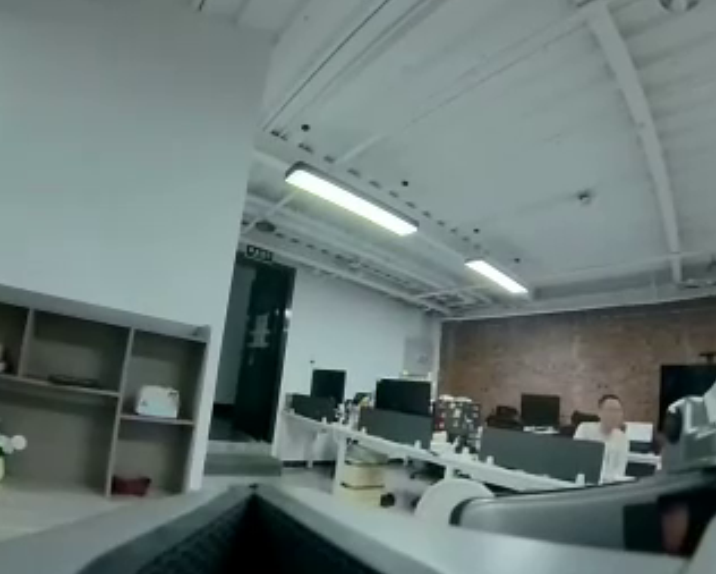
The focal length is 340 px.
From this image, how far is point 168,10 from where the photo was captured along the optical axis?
1178 mm

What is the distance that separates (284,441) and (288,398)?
1.785 feet

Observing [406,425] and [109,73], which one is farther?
[406,425]

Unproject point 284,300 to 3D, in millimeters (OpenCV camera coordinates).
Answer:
(-934, 169, 4341)

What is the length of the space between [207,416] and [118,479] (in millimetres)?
372

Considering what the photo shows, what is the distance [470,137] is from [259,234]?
2.25 meters

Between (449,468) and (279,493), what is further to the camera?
(449,468)

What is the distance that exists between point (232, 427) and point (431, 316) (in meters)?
3.83

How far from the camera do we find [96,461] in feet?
2.48

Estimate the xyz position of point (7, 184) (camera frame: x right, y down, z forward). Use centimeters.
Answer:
(-103.8, -36.5, 68.0)

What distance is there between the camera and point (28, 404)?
0.65 m

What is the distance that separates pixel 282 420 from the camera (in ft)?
12.80

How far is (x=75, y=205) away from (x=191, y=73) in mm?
774

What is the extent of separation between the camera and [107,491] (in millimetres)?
687

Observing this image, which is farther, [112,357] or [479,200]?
[479,200]

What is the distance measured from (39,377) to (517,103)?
2707mm

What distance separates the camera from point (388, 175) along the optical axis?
290.8 cm

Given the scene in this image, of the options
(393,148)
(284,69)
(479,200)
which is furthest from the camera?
(479,200)

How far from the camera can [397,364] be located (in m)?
5.47

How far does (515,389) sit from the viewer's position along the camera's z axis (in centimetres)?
513.6

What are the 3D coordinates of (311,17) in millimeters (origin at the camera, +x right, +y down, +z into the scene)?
(-141, -1334, 1485)

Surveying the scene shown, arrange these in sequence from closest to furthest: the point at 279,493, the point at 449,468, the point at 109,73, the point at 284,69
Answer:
the point at 279,493
the point at 109,73
the point at 284,69
the point at 449,468

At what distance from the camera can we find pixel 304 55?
1713 millimetres
